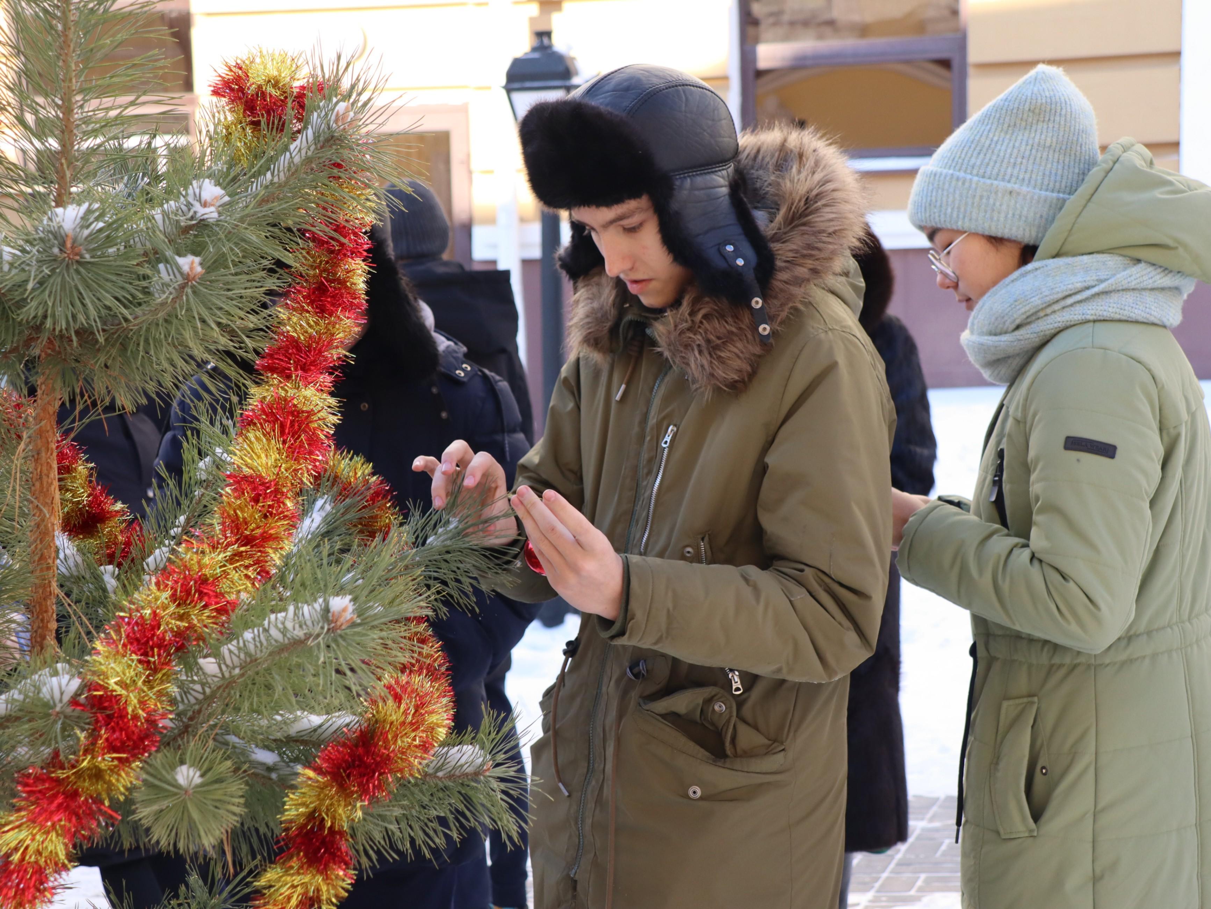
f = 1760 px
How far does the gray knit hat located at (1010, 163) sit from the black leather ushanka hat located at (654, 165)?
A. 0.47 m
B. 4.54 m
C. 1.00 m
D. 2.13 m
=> A
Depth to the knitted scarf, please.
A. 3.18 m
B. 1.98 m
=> B
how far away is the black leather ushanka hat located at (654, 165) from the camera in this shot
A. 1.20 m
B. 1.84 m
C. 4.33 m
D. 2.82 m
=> B
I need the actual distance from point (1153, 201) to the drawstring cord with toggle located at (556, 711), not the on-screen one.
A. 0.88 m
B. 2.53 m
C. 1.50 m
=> A
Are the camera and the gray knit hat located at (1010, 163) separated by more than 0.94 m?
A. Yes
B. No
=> A
